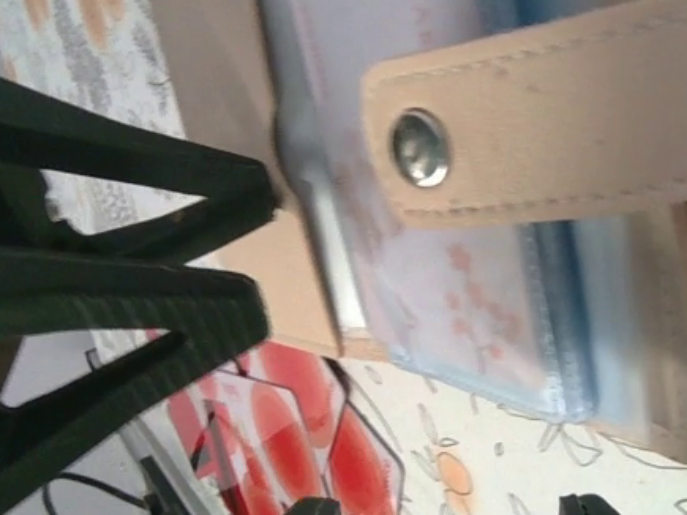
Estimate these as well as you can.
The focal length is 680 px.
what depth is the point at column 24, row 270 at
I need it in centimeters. 12.7
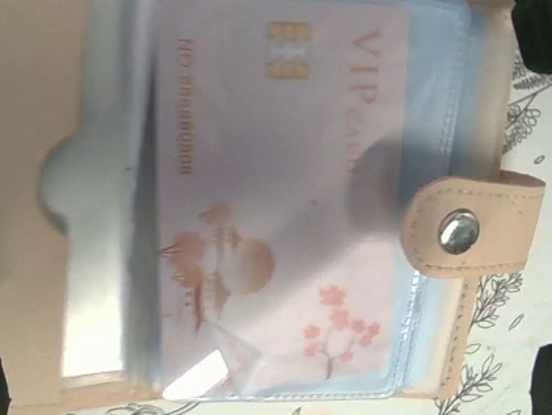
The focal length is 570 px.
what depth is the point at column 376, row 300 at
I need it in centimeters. 13.8
